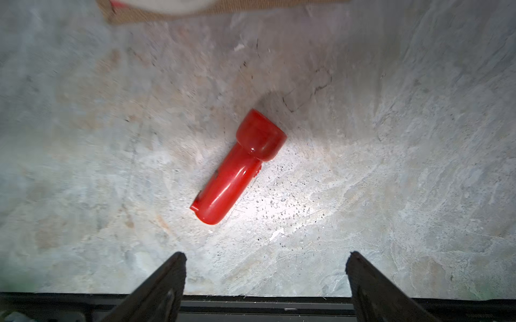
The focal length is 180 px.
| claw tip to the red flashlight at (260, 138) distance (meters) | 0.10 |
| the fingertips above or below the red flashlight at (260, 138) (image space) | below |
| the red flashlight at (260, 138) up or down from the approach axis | up |
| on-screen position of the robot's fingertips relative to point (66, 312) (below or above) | above |
